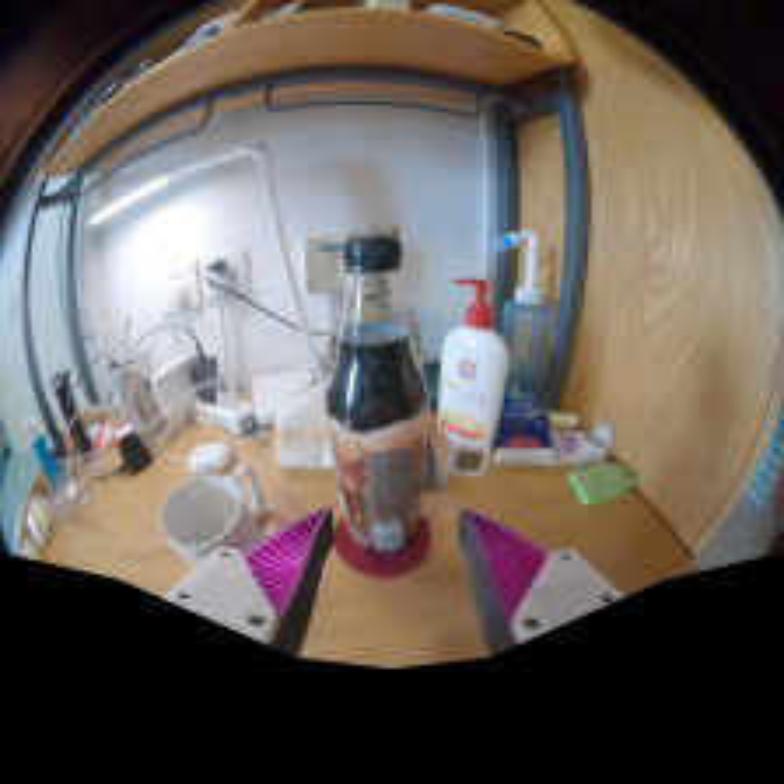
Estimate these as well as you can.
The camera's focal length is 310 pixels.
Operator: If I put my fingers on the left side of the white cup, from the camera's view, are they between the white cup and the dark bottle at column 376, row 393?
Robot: No
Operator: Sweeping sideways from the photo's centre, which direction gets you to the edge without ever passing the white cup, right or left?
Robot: Right
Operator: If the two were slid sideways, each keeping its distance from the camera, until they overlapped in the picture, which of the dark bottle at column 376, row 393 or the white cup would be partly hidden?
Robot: The white cup
